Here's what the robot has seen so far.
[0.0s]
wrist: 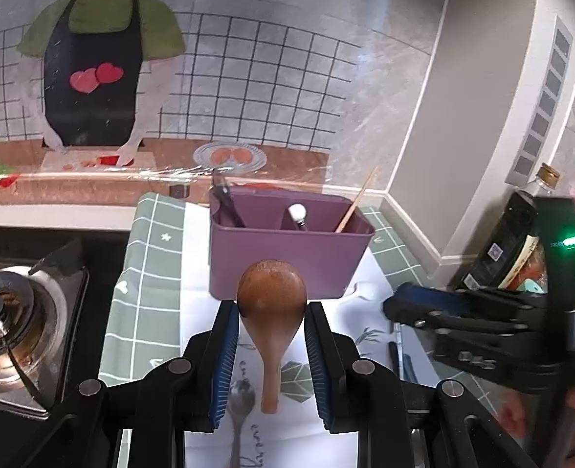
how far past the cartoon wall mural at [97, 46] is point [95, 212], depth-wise 0.119 meters
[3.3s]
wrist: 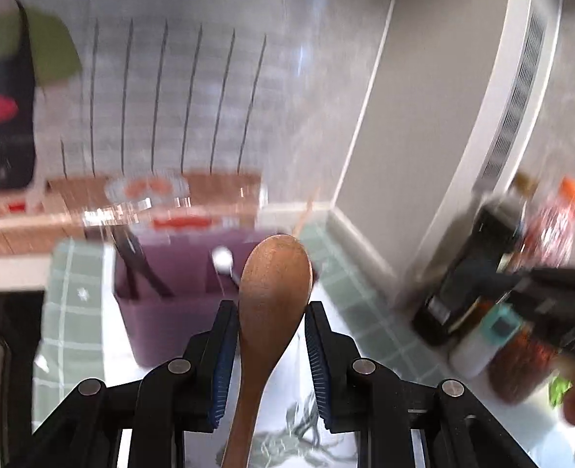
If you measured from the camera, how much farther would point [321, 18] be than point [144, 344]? 0.083 meters
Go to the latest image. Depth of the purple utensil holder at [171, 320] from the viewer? 0.236 meters
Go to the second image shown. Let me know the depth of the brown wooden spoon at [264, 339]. 0.115 meters
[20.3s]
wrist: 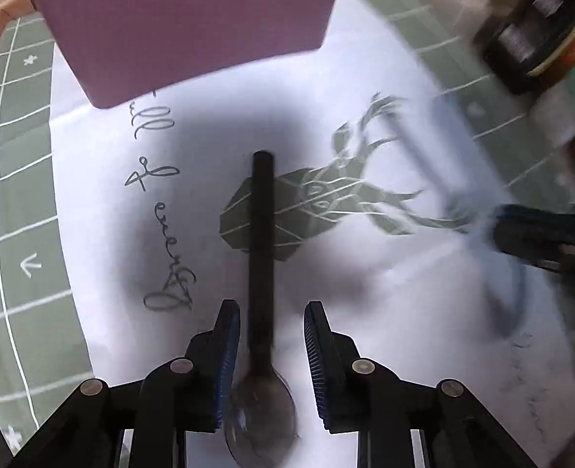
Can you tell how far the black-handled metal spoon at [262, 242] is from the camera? 0.153 meters
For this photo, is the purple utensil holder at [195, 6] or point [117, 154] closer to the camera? the purple utensil holder at [195, 6]
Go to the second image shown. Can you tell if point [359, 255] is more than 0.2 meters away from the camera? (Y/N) Y
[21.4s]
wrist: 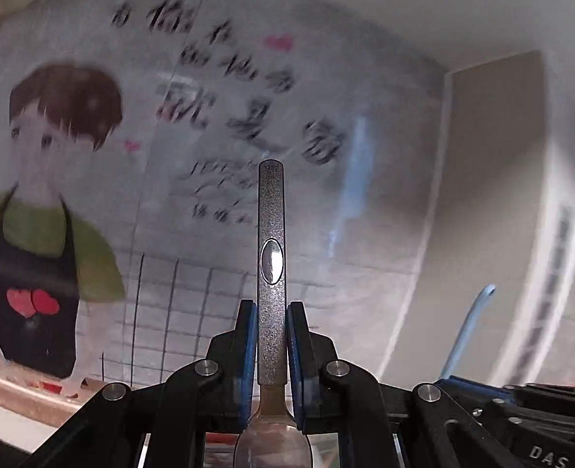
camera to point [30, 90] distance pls 0.230 meters
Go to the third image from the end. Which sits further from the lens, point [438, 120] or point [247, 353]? point [438, 120]
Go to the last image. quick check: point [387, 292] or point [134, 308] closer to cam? point [134, 308]
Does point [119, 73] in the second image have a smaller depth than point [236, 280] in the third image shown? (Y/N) N
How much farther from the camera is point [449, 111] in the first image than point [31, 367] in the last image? 0.138 meters
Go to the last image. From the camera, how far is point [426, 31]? 0.337 meters
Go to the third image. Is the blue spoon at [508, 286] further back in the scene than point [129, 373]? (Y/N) Y
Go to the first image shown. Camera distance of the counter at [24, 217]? 0.360 meters
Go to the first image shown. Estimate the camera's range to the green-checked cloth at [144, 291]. 0.323 meters
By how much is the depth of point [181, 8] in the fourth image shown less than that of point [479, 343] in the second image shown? 0.052 meters
